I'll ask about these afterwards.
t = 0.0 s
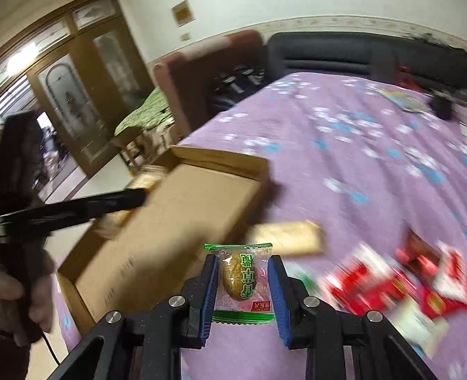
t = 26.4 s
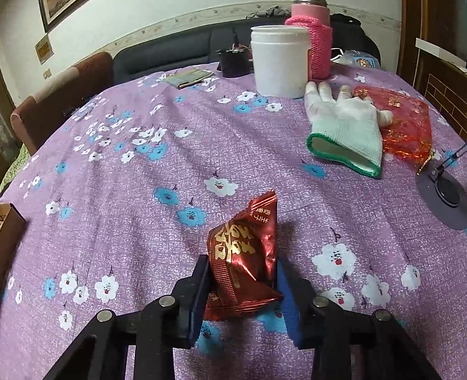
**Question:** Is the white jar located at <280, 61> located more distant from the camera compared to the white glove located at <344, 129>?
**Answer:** yes

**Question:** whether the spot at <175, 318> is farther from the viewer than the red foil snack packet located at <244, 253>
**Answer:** no

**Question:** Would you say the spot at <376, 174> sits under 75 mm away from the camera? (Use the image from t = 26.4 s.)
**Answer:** no

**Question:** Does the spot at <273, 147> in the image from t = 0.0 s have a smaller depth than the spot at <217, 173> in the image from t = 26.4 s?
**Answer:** no

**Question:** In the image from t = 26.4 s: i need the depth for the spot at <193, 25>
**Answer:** 1180 mm

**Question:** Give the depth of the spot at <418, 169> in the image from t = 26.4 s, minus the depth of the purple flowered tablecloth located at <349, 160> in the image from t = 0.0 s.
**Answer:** -114 mm

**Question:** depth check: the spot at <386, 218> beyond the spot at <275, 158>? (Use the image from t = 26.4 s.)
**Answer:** no

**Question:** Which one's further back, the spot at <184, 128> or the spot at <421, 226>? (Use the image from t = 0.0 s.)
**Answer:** the spot at <184, 128>

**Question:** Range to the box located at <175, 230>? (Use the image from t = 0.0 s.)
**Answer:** 270 mm

